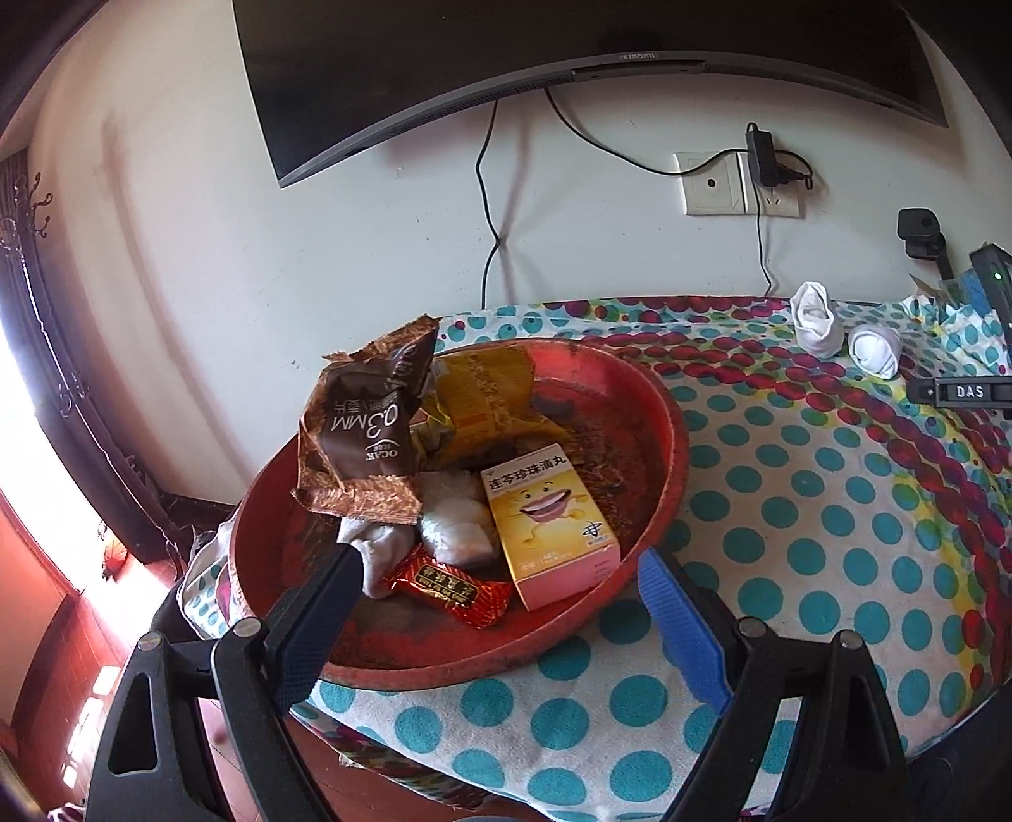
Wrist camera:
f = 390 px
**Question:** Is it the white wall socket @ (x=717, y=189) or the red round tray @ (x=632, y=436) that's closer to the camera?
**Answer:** the red round tray

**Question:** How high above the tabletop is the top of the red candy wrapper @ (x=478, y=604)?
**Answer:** 2.2 cm

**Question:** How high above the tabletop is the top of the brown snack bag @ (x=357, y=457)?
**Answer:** 10.6 cm

